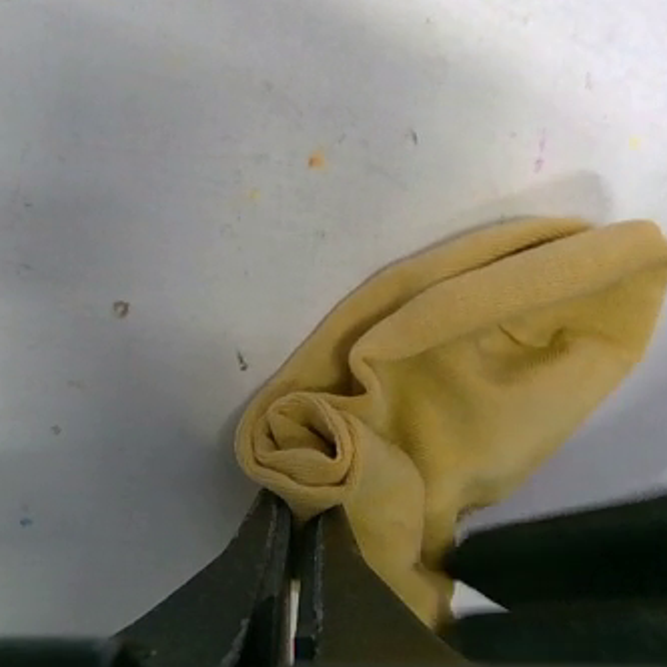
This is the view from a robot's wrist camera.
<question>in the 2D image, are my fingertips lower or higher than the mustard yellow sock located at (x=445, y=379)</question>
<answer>lower</answer>
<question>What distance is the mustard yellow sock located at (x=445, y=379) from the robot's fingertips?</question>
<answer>roughly 39 millimeters</answer>
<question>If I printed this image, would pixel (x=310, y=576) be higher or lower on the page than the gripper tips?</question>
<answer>lower</answer>
